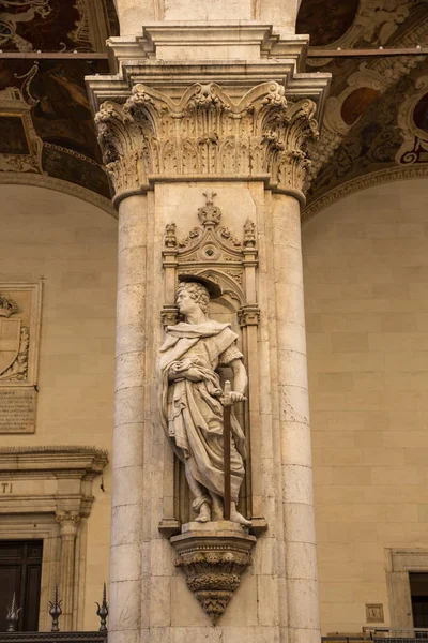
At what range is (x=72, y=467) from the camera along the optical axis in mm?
13695

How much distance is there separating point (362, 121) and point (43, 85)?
4.60 m

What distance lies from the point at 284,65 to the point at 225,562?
4.31m

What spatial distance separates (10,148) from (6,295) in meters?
2.34

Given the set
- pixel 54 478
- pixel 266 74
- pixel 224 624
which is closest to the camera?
pixel 224 624

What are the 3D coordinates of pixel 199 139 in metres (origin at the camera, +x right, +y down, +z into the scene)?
(-0.13, -1.59, 8.93)

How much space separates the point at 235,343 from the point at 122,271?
128 cm

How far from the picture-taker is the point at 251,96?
896cm

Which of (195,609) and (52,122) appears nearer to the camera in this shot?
(195,609)

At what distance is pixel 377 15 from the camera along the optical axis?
45.0ft

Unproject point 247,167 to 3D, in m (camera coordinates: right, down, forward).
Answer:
(0.29, -1.34, 8.91)

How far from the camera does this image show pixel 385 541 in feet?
44.6

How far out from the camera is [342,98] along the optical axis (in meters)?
14.4

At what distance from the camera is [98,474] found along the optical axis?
1385 centimetres

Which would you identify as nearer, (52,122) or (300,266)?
(300,266)

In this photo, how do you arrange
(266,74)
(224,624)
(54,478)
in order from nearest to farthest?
(224,624), (266,74), (54,478)

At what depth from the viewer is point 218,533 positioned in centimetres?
753

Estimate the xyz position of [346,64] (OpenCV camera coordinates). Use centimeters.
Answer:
(181, -351, 1401)

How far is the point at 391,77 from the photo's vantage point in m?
14.2

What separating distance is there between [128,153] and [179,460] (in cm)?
286

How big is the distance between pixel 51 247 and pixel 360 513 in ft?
19.3

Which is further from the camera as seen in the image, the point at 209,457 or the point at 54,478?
the point at 54,478

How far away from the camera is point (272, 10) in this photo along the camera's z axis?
9555mm
